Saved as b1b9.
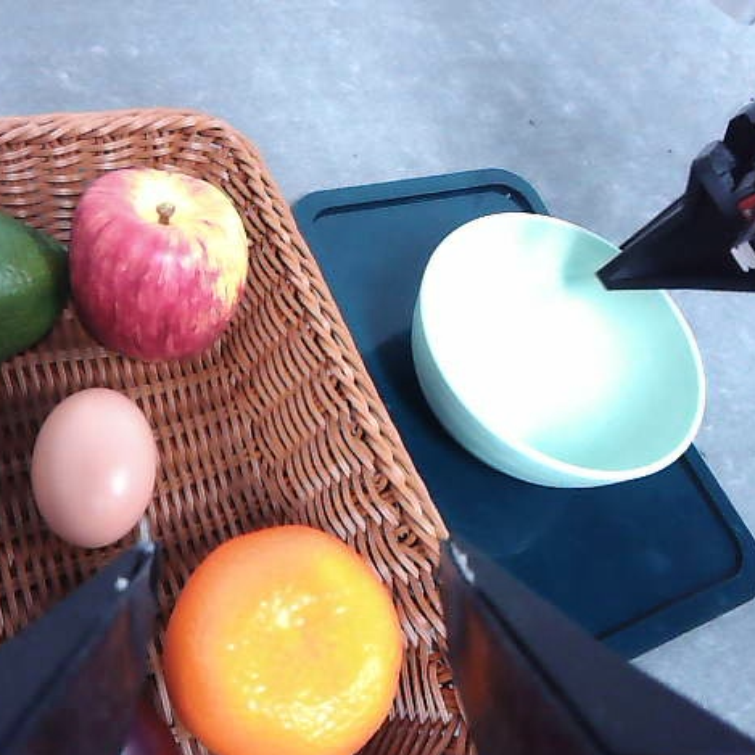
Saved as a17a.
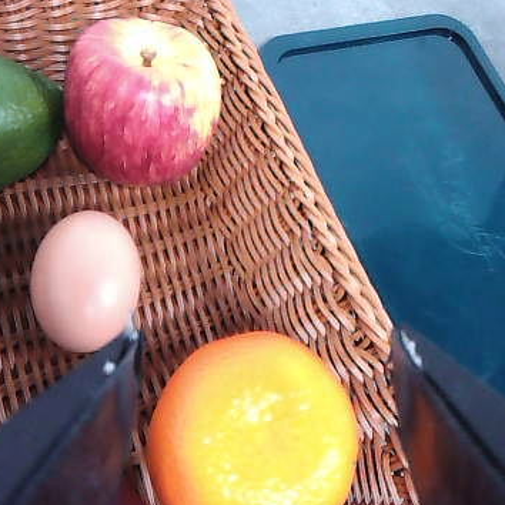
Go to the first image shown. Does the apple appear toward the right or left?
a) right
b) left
b
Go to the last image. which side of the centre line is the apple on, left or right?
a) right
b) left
b
